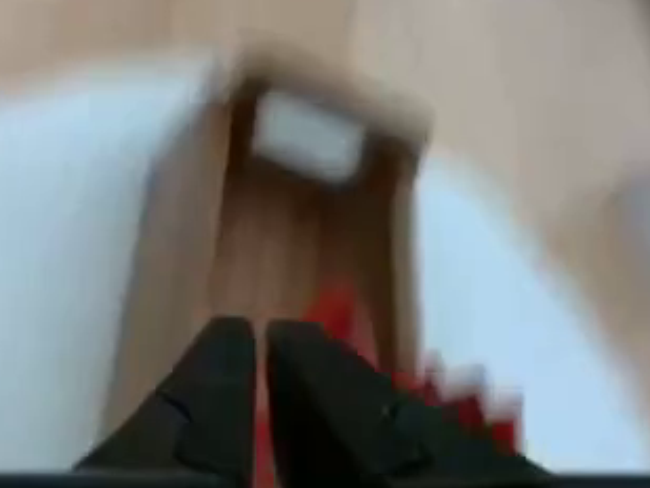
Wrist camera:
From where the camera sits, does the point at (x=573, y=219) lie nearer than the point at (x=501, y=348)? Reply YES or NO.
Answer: NO
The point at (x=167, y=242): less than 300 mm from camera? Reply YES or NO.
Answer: YES
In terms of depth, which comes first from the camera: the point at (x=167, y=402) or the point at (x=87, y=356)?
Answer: the point at (x=167, y=402)
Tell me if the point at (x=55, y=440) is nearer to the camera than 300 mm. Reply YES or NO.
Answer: YES
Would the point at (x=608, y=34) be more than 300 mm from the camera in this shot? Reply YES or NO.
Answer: YES
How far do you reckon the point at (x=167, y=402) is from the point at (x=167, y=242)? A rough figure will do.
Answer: 136 mm
